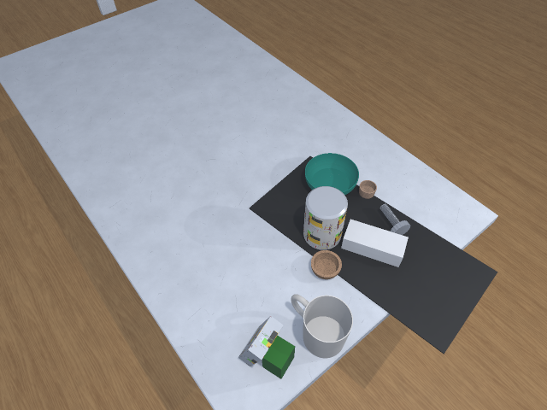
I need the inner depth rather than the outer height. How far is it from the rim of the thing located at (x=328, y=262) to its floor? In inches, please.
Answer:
0.7 in
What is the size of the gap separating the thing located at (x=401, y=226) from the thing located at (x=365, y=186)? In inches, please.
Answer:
1.5 in
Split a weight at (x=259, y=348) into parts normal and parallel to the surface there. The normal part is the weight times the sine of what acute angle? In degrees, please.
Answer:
72°
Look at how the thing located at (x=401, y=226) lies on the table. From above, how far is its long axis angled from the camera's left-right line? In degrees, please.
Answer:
66°
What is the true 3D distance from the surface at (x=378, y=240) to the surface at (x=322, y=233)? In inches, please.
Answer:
4.2 in
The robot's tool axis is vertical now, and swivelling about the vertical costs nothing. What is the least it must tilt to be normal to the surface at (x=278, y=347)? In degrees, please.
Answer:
0°
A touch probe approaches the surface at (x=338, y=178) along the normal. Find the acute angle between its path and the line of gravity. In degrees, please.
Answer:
0°
